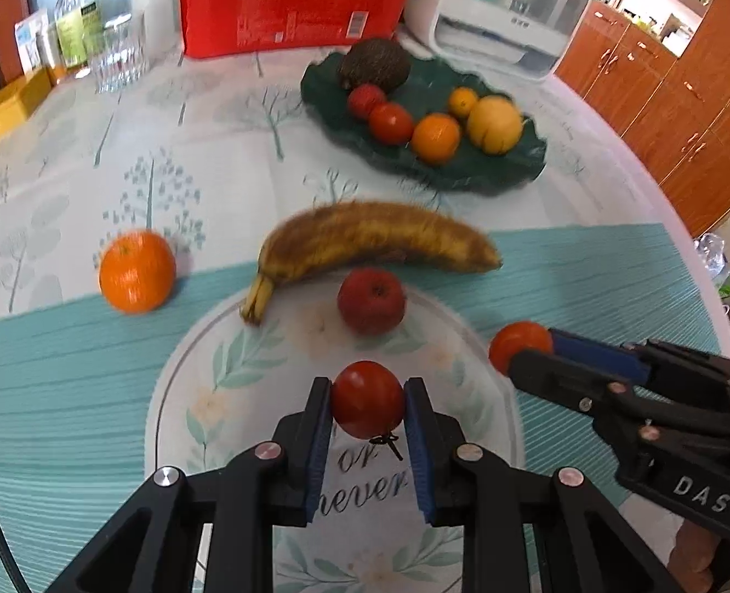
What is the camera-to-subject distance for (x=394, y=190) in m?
0.238

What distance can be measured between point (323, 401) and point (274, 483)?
37 mm

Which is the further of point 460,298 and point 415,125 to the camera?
point 415,125

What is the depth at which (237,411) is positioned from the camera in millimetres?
151

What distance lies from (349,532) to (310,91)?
1.038 ft

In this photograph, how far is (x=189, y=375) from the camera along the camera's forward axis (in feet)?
0.505

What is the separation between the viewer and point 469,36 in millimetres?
374

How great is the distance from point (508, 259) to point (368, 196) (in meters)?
0.111

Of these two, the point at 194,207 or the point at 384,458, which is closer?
the point at 384,458

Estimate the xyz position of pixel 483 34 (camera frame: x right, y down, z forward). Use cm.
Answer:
(17.6, -38.9, 36.5)

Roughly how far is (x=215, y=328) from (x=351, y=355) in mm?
75

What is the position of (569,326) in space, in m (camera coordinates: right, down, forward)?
(0.150, 0.021, 0.214)

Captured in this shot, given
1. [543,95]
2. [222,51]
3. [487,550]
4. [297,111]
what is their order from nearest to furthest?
[487,550]
[297,111]
[222,51]
[543,95]

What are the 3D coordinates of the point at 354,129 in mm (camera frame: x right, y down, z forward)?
(-8, -130, 238)

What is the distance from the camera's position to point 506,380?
0.186 meters

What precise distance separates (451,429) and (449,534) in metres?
0.097

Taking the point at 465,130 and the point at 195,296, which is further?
the point at 465,130

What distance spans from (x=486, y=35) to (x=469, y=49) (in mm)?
40

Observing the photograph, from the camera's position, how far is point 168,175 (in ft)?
0.693

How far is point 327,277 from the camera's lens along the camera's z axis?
0.637 ft

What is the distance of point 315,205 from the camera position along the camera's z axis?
219 mm

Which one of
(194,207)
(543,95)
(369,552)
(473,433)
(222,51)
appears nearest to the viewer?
(369,552)

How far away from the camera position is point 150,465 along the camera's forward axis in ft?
0.419
